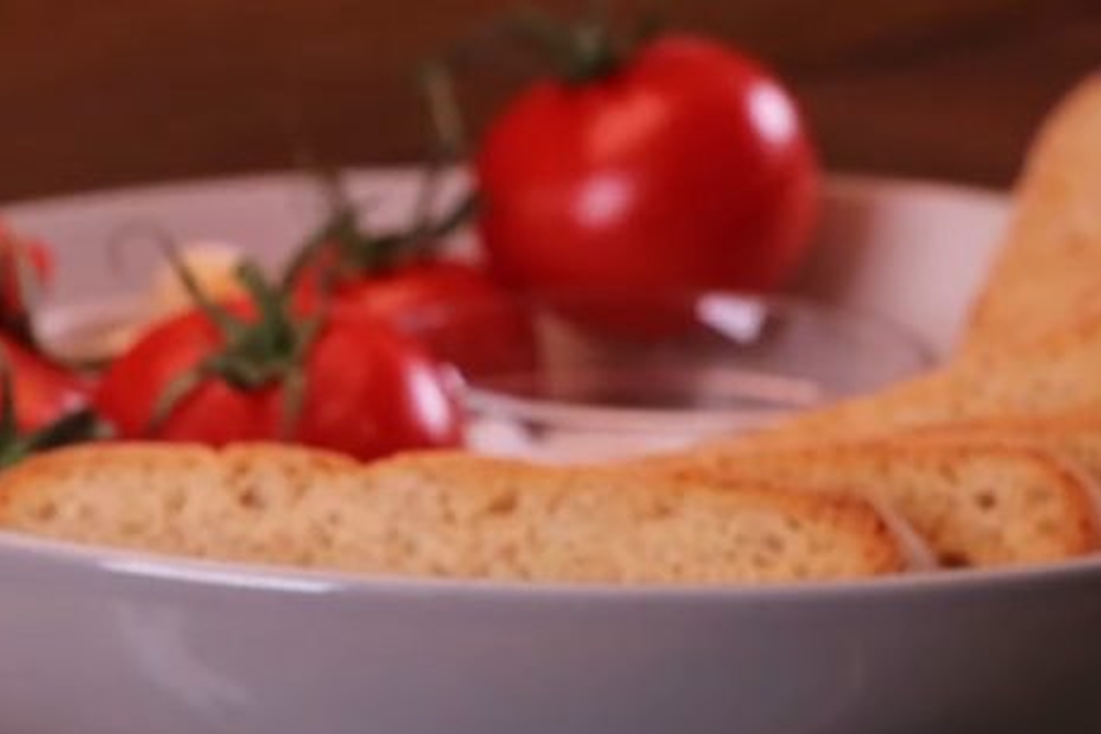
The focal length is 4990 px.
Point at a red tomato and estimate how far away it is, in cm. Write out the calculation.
Pixel: (332, 403)
Opposite edges: (103, 382), (458, 399)
Size in pixels = √((458 − 103)² + (399 − 382)²) = 355 px
Real size ≈ 5.7 cm
Distance = focal length × real size / size in pixels = 4990 × 5.7 / 355 = 80.1 cm
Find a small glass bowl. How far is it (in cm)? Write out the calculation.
Pixel: (680, 372)
Opposite edges: (470, 406), (918, 337)
Size in pixels = √((918 − 470)² + (406 − 337)²) = 453 px
Real size ≈ 8.4 cm
Distance = focal length × real size / size in pixels = 4990 × 8.4 / 453 = 92.5 cm
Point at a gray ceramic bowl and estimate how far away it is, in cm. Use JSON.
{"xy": [527, 661], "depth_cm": 70.5}
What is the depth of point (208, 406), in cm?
79.9
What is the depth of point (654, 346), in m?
0.937
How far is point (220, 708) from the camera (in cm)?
71.9
